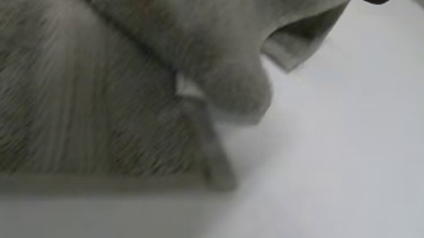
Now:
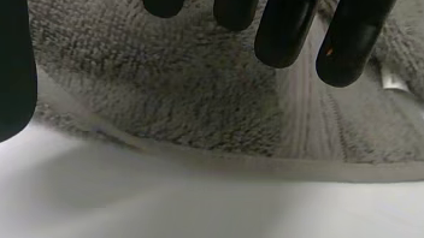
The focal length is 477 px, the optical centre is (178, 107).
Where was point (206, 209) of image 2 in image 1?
out of view
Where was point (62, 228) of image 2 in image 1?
out of view
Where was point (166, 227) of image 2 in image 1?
out of view
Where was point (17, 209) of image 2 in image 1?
out of view
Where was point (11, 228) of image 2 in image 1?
out of view
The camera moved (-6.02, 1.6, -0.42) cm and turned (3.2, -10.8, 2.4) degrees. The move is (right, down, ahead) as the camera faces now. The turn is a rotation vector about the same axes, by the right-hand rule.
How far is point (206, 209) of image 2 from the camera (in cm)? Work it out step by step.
Match in image 1: out of view, so can't triangulate
Depth by eye: about 16.5 cm
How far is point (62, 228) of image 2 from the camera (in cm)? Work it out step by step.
Match in image 1: out of view, so can't triangulate
Depth by eye: about 14.8 cm
